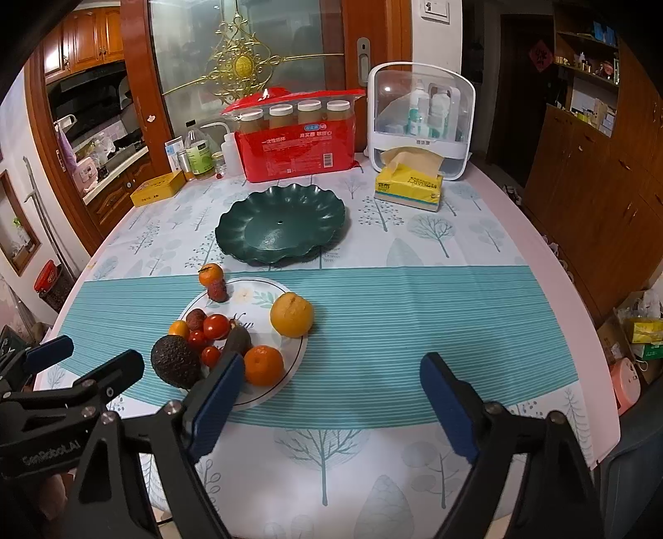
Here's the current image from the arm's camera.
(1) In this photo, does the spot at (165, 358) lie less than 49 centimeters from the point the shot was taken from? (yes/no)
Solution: yes
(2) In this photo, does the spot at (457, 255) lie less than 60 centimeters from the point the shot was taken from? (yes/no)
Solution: yes
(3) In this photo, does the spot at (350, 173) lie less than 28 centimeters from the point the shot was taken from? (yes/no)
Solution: no
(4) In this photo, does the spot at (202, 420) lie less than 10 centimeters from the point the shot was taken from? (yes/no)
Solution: yes
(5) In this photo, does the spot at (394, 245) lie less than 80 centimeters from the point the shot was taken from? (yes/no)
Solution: yes
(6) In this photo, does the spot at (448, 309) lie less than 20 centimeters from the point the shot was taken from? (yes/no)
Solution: no
